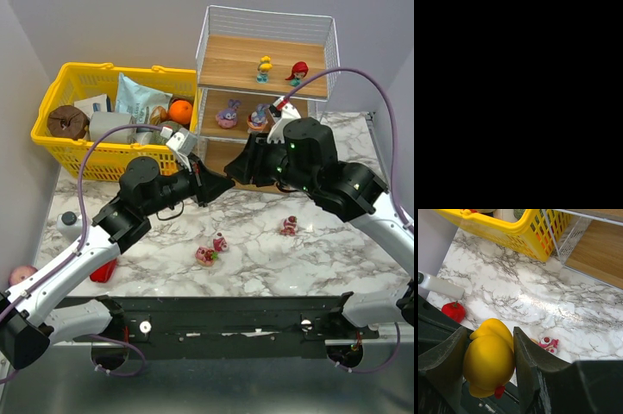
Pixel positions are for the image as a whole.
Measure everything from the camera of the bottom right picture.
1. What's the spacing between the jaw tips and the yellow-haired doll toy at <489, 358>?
0.036 m.
